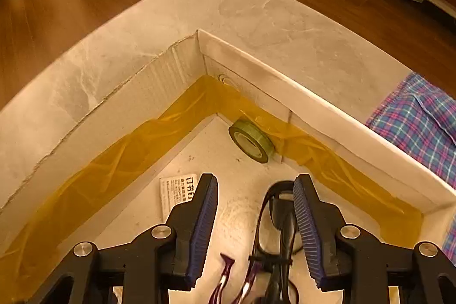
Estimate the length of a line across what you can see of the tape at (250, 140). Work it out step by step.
Physical size ≈ 4.6 cm
Edge pixels: (233, 122), (269, 156)
Apparent size = √((269 - 233)² + (156 - 122)²) = 50 px
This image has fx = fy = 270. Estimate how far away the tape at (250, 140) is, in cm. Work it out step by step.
Depth = focal length · physical size / apparent size = 270 · 4.6 / 50 = 24.8 cm
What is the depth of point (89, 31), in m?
1.104
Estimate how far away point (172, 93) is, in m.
0.211
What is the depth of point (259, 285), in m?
0.196
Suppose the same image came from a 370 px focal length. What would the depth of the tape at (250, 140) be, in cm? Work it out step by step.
Depth = focal length · physical size / apparent size = 370 · 4.6 / 50 = 34.0 cm
